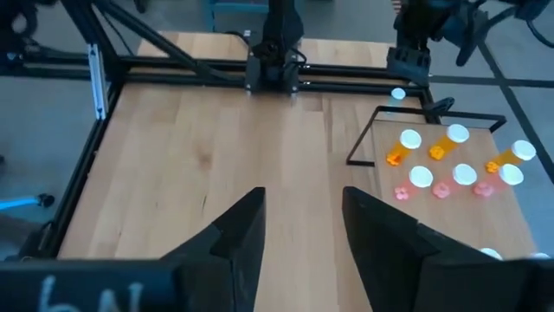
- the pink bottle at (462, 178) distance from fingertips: 32.1cm.
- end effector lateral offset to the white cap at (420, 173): Right by 16.8cm.
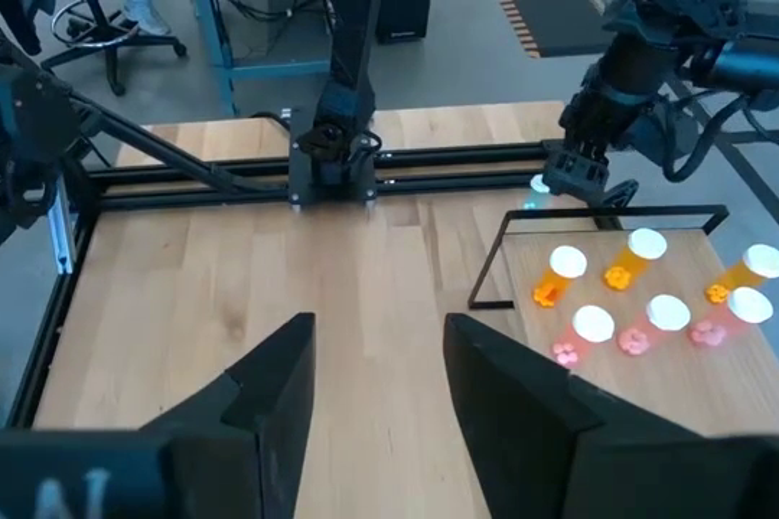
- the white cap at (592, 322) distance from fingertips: 29.4cm.
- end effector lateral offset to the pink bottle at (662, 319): Right by 23.2cm.
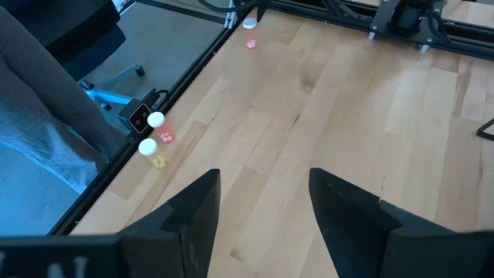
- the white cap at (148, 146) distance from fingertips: 31.9cm.
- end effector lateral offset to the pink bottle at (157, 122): Left by 15.7cm.
